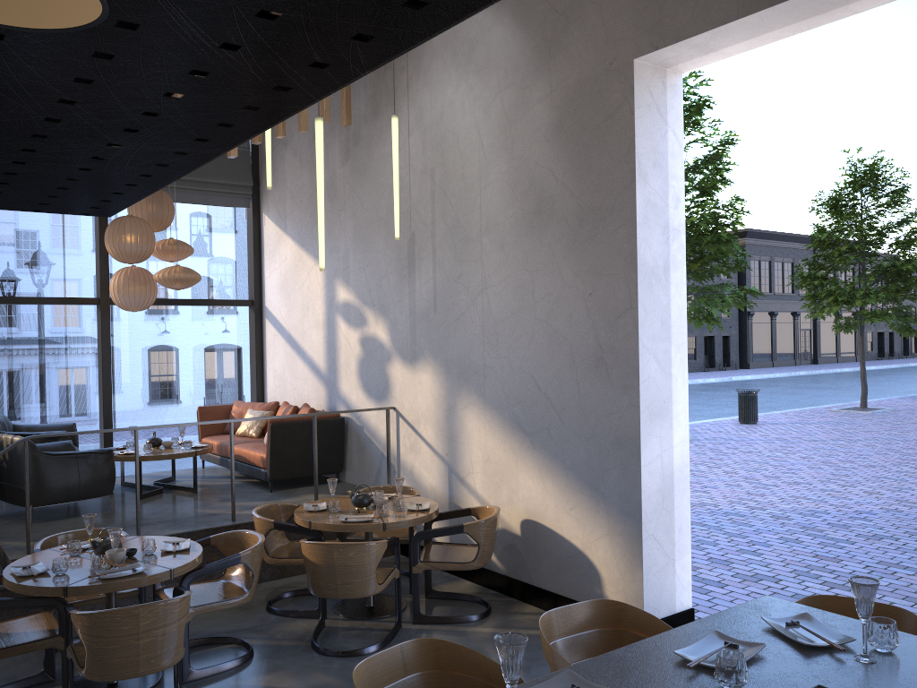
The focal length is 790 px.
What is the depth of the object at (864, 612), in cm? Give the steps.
Endpoints: (863, 575), (863, 663)
Actual span ~ 25.0 cm
Span in the image = 663 - 575 = 88 px
Distance = focal length * actual span / span in the image = 790 * 25.0 / 88 = 224.4 cm
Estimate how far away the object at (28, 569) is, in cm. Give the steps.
Endpoints: (12, 572), (47, 567)
Actual span ~ 20.1 cm
Span in the image = sqrt((47 - 12)**2 + (572 - 567)**2) = 35 px
Distance = focal length * actual span / span in the image = 790 * 20.1 / 35 = 453.7 cm
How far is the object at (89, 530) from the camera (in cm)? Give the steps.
Endpoints: (96, 514), (91, 546)
Actual span ~ 20.5 cm
Span in the image = sqrt((96 - 91)**2 + (546 - 514)**2) = 32 px
Distance = focal length * actual span / span in the image = 790 * 20.5 / 32 = 506.1 cm
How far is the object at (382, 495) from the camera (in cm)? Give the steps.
Endpoints: (370, 493), (397, 496)
Actual span ~ 22.6 cm
Span in the image = sqrt((397 - 370)**2 + (496 - 493)**2) = 27 px
Distance = focal length * actual span / span in the image = 790 * 22.6 / 27 = 661.3 cm
